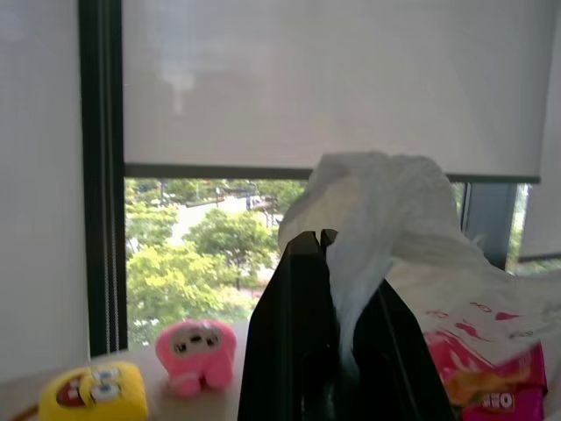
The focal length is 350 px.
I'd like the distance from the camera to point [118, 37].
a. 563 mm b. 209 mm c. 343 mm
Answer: a. 563 mm
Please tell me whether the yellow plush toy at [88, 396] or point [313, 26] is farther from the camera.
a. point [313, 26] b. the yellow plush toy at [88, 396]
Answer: a. point [313, 26]
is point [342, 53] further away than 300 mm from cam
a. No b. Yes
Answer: b. Yes
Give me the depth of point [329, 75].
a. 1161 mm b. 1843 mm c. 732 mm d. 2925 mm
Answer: c. 732 mm
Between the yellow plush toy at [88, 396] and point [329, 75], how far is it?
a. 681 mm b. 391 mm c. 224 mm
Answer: a. 681 mm
